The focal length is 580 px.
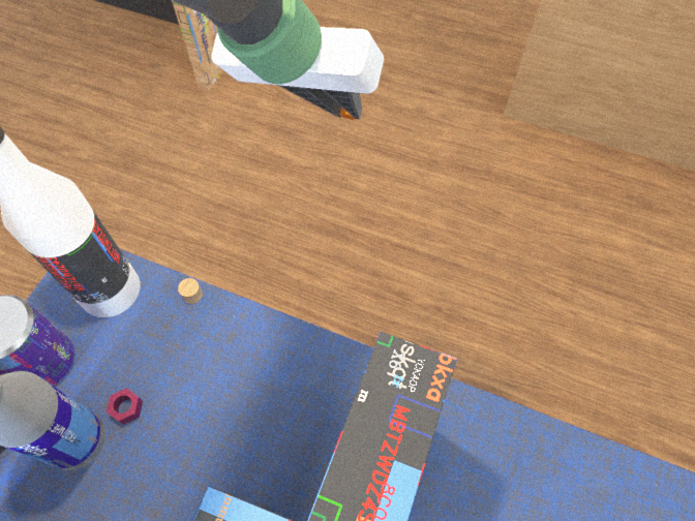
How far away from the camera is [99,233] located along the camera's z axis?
607mm

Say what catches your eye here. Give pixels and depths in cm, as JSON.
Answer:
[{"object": "bottle", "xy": [31, 418], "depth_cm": 49.7}, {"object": "can", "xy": [16, 339], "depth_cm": 57.3}, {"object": "cylinder", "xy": [190, 290], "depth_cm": 69.8}, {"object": "nut", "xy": [118, 400], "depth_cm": 64.3}]

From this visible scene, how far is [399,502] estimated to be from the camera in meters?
0.403

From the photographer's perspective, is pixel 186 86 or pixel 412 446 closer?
pixel 412 446

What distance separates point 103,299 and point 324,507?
0.398 m

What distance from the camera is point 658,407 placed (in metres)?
1.384

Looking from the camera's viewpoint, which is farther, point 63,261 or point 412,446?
point 63,261

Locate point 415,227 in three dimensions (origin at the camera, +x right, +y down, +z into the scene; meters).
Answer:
(0.191, -0.092, 1.636)

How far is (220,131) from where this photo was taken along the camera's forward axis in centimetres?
181.7

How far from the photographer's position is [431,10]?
2.092 meters

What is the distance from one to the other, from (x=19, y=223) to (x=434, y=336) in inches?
43.48

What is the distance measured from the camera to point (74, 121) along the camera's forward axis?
1.843 metres

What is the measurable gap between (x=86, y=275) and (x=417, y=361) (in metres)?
0.380

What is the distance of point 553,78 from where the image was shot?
5.408ft

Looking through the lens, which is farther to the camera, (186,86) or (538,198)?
(186,86)

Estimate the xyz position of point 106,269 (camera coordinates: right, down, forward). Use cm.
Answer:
(-26.9, 1.0, 63.4)

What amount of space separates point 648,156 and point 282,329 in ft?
4.893

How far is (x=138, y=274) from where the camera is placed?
2.407 feet
